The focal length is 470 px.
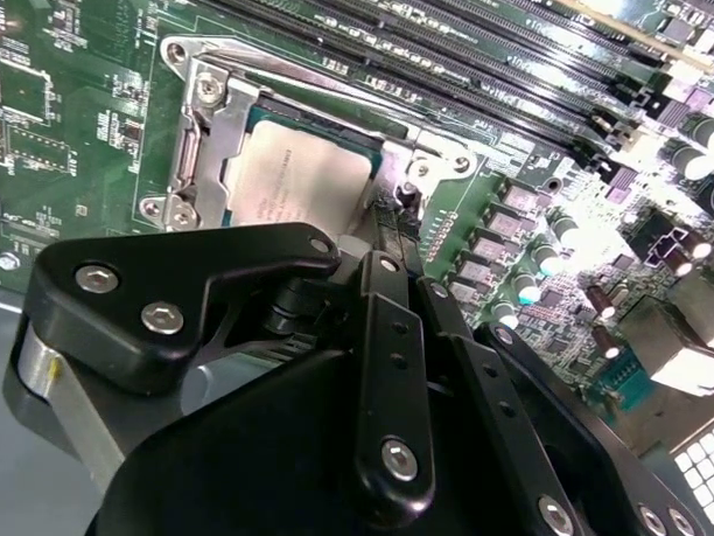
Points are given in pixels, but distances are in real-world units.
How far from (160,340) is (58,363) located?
1.7 centimetres

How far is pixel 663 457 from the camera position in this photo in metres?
0.18

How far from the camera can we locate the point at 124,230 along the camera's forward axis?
17.1cm

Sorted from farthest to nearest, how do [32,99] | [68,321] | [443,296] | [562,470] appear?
[32,99], [443,296], [562,470], [68,321]

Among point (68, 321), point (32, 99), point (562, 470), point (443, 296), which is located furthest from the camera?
point (32, 99)

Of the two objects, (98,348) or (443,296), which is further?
(443,296)

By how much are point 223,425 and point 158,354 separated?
0.047ft

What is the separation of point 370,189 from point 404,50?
0.141 ft

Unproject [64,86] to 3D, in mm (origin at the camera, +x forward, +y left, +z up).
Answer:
(142, 92, 57)

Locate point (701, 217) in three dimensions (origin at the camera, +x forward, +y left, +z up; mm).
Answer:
(159, -118, 17)

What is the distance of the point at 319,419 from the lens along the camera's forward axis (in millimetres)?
72

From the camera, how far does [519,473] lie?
69mm

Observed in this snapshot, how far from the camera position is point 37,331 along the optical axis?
0.07 m

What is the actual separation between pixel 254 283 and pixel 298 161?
0.198ft

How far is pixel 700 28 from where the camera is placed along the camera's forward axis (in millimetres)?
126

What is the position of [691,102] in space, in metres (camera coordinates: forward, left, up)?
(0.137, -0.099, 0.049)

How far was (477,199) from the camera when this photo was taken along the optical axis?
0.16 metres

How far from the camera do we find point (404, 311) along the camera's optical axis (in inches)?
3.90

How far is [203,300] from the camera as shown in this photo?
3.10 inches

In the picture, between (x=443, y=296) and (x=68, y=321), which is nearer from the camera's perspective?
(x=68, y=321)

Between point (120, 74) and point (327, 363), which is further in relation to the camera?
point (120, 74)

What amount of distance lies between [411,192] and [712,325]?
4.34 inches

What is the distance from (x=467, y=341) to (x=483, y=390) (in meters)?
0.02
